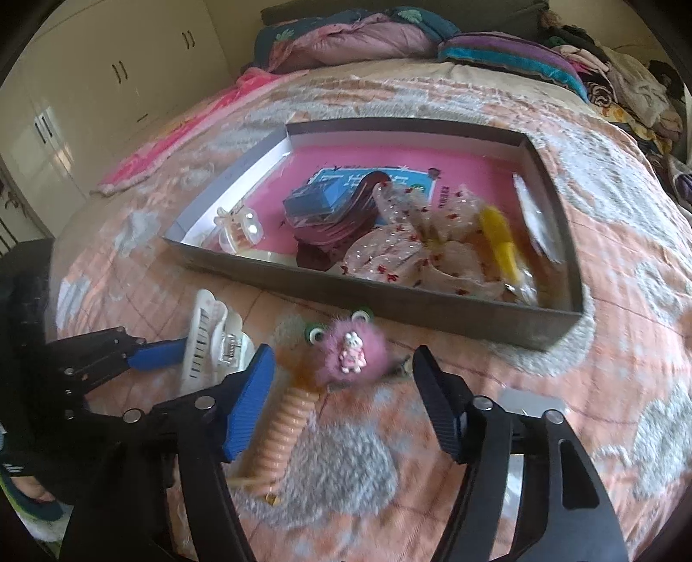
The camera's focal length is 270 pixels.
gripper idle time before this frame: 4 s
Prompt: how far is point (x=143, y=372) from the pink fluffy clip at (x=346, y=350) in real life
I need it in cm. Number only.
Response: 17.6

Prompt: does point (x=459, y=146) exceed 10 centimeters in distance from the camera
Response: yep

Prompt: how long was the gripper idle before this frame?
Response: 4 s

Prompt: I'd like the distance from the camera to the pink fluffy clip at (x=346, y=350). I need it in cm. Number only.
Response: 11.6

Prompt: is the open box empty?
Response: no, it has items in it

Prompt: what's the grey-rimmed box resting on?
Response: the bed

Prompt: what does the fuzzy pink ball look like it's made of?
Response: fluffy faux fur or yarn

